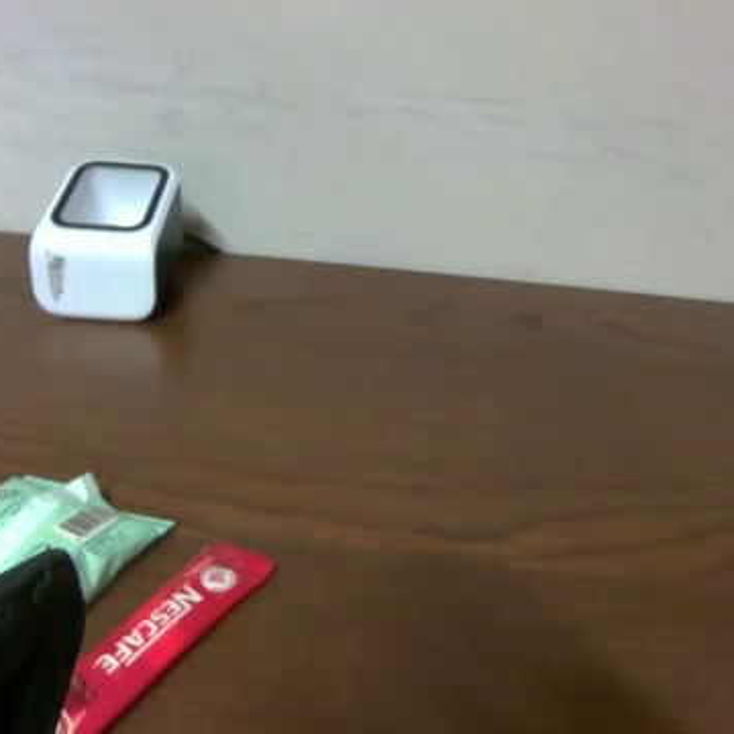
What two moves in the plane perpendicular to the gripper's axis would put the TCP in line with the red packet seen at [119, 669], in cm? 10.8 cm left, 13.5 cm down
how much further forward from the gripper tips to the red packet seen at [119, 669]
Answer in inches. around 4.1 in
